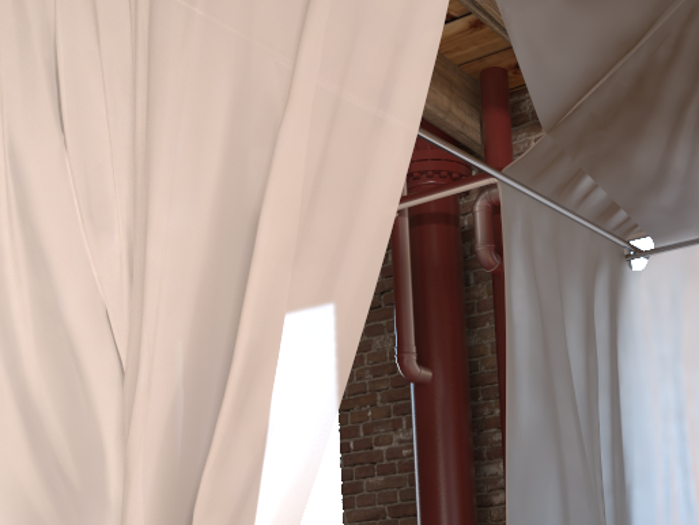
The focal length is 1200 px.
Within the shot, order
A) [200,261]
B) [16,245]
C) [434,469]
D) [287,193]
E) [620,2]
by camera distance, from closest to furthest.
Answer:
[287,193], [200,261], [16,245], [620,2], [434,469]

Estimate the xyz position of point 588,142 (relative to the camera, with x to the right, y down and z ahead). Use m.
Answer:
(0.58, -0.29, 2.99)

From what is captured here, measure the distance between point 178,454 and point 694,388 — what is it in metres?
2.29

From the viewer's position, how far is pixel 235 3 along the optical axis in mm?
1441

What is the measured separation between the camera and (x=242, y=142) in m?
1.42

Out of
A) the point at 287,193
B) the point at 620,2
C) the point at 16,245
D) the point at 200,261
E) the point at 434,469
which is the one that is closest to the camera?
the point at 287,193

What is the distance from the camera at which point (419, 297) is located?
5161 mm

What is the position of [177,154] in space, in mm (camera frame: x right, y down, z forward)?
(-195, -119, 1416)

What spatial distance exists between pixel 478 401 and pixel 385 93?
403 cm

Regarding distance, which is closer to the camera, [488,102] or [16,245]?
[16,245]

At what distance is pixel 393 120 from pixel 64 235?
0.49 m

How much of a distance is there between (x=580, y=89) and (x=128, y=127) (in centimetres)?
150

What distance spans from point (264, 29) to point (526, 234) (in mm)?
1673

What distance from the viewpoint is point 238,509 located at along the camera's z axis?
131 centimetres

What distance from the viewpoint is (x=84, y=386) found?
1539mm

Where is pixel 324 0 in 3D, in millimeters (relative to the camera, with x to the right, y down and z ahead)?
(-26, -266, 1306)

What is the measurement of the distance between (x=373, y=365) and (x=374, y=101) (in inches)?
172

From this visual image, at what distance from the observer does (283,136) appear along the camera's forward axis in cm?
129

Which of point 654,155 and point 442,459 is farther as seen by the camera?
point 442,459

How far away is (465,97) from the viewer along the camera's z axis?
5276 mm

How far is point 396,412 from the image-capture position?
5.49 meters

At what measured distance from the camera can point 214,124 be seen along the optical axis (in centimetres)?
142

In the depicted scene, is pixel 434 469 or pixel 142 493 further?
pixel 434 469
